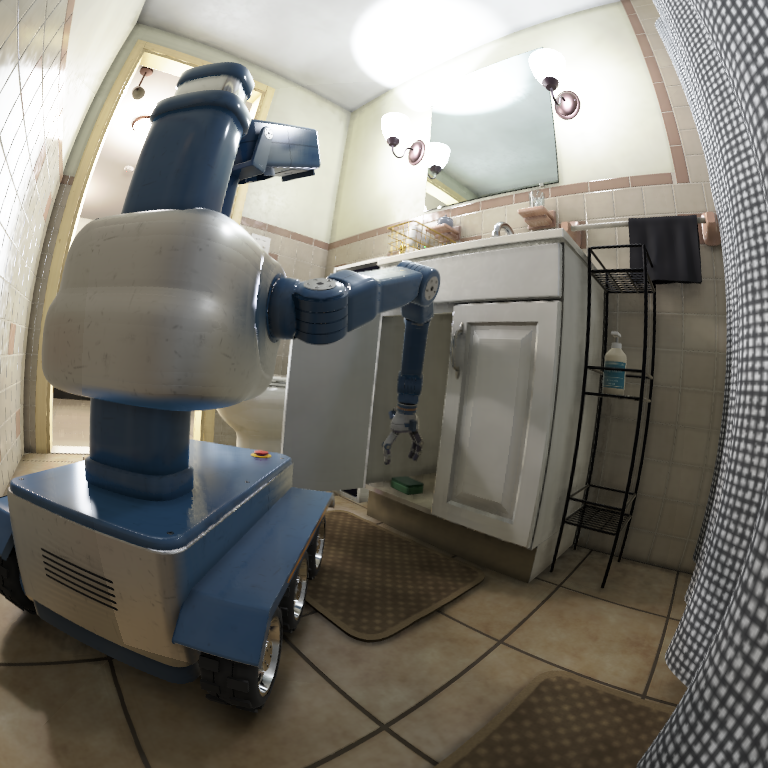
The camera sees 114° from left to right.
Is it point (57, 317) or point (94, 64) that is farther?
point (94, 64)

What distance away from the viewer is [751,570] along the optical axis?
18.4cm

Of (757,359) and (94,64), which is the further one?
(94,64)

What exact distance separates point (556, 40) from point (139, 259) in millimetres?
1865

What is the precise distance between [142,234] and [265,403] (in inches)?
43.36

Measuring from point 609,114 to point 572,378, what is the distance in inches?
40.91

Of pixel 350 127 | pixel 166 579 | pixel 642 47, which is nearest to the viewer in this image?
pixel 166 579

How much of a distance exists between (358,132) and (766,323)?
7.777 ft

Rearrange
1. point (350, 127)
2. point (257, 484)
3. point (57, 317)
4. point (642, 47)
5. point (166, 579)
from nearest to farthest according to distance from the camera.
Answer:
point (166, 579) < point (57, 317) < point (257, 484) < point (642, 47) < point (350, 127)

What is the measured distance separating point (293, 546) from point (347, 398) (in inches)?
24.87

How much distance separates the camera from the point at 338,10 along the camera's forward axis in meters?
1.221

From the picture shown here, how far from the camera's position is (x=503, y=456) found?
85.0 centimetres

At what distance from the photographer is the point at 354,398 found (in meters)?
1.143

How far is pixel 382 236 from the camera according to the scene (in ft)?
5.910

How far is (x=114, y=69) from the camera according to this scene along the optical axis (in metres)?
1.096

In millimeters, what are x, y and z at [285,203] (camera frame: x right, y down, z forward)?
(-542, -994, 1912)

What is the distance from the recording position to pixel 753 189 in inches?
12.24

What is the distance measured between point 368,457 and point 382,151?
1.655 m

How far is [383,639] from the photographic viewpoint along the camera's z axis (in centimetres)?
58.2

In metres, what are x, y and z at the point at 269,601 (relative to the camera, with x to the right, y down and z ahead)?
(-0.128, 0.243, 0.369)

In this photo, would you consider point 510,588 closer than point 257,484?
No

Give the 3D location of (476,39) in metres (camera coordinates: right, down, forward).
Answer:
(0.465, -1.732, 1.345)

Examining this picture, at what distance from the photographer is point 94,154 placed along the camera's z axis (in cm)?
116.9
